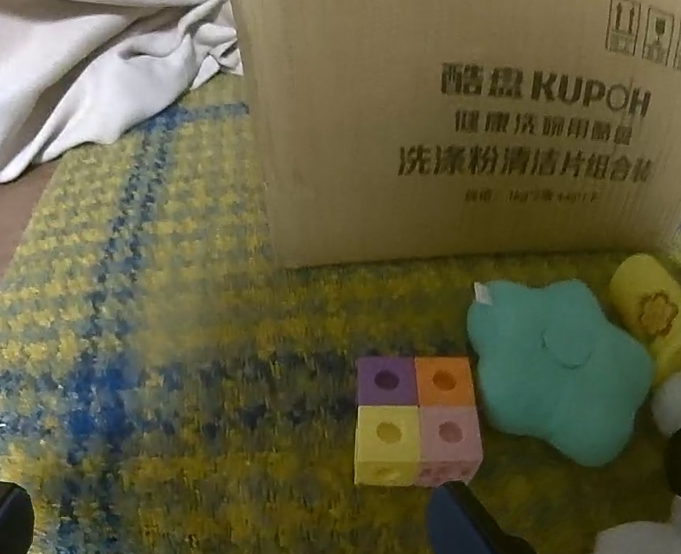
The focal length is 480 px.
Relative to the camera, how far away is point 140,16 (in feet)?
1.17

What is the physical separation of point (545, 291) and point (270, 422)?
118mm

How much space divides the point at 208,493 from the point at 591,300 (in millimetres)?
165

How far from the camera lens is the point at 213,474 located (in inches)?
5.83

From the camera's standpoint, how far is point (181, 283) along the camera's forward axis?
8.57 inches

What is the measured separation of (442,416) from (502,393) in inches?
0.94

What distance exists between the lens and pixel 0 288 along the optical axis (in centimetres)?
22.1

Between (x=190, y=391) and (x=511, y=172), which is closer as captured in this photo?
(x=190, y=391)

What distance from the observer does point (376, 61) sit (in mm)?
155

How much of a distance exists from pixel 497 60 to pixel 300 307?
0.13m

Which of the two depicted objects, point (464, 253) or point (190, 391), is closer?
point (190, 391)

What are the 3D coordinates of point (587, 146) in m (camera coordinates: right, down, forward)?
(0.111, -0.059, 0.188)

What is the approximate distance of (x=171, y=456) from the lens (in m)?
0.15

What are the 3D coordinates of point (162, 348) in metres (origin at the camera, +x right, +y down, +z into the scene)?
(-0.073, 0.029, 0.188)

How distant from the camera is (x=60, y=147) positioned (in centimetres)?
33.5

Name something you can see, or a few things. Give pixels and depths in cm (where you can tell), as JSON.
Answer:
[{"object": "yellow cup", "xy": [663, 315]}, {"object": "teal star plush", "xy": [561, 366], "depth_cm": 15.6}, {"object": "yellow-blue woven mat", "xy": [157, 326], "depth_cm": 19.8}]

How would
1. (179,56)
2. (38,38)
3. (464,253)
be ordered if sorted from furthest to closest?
(179,56), (38,38), (464,253)

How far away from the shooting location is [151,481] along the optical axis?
0.474ft
